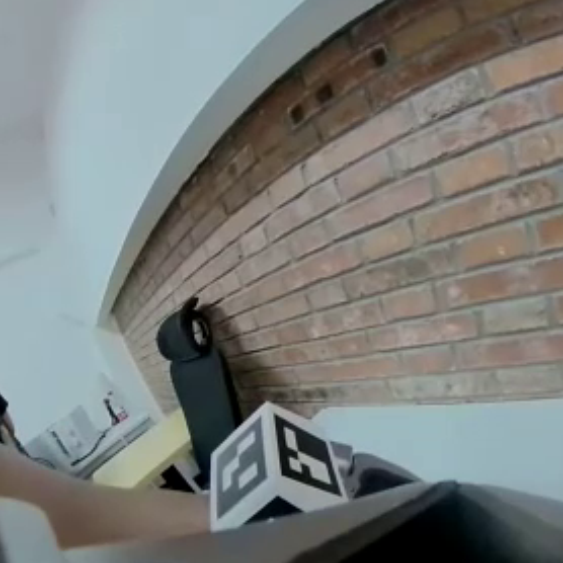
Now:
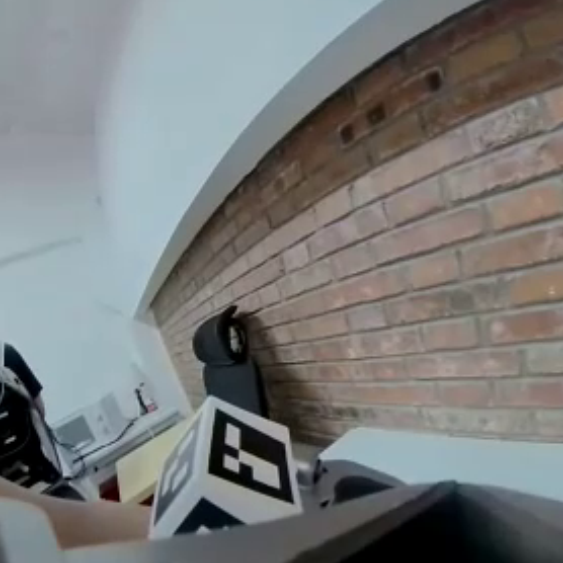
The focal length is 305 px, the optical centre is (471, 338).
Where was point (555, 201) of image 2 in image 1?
[499, 164]
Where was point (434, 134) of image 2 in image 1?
[381, 108]
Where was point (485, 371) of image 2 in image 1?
[444, 336]
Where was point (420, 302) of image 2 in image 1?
[377, 274]
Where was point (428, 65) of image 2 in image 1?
[373, 43]
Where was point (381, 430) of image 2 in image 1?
[352, 407]
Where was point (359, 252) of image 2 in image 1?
[315, 229]
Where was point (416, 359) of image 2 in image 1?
[377, 331]
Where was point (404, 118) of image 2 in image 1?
[351, 95]
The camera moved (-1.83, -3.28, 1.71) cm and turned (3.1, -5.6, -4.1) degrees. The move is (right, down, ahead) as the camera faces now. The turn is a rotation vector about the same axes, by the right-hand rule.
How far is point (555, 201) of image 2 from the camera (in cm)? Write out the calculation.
Same point in image 1: (499, 164)
Lens distortion: too large to triangulate
Estimated depth ~ 38.1 cm
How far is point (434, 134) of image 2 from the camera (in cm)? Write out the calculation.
Same point in image 1: (381, 108)
Lens distortion: too large to triangulate
Estimated depth ~ 41.2 cm
